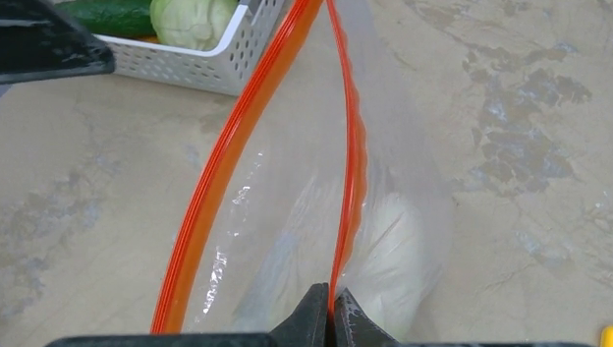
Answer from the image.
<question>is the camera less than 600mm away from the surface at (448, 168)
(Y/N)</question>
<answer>Y</answer>
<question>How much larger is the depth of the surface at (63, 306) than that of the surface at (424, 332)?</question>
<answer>87mm</answer>
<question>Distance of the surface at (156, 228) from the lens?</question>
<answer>441mm</answer>
